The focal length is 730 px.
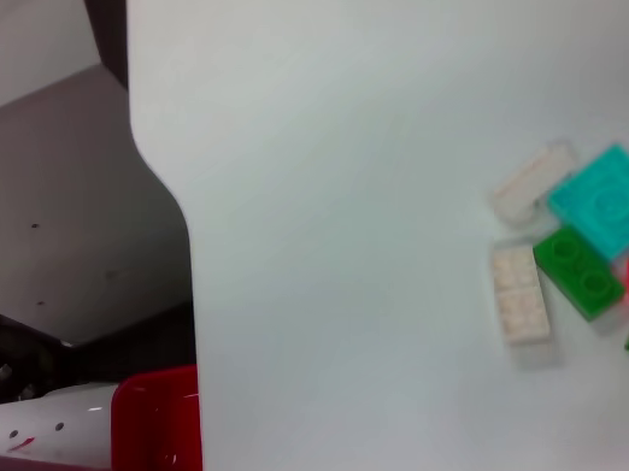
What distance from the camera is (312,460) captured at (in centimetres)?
25.6

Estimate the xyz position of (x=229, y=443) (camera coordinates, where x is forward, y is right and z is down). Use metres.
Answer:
(0.266, -0.031, 0.076)

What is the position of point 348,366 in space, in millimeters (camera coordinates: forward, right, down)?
(265, 13, 48)

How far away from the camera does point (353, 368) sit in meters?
0.265

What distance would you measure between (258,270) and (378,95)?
3.47 inches

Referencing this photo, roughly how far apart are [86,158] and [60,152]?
0.90 inches

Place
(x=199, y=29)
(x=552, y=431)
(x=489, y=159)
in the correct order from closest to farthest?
1. (x=552, y=431)
2. (x=489, y=159)
3. (x=199, y=29)

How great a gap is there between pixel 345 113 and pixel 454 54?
0.168 feet

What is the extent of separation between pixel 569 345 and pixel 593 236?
0.127ft

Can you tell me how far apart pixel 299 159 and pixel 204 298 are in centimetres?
6.8

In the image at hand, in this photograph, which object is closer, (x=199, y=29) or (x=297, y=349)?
(x=297, y=349)

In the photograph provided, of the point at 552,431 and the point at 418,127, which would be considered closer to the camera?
the point at 552,431

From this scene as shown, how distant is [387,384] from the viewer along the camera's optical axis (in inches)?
10.22

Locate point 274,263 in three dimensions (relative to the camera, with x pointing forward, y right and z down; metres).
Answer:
(0.288, -0.016, 0.011)

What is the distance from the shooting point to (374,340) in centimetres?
26.7

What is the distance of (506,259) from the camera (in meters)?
0.256

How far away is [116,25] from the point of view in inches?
26.04

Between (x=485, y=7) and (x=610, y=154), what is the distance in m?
0.088

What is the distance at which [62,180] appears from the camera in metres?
0.717

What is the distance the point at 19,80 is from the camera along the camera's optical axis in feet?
2.034

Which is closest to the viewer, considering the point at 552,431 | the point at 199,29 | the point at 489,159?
the point at 552,431

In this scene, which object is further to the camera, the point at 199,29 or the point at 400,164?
the point at 199,29

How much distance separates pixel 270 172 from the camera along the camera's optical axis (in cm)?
30.3
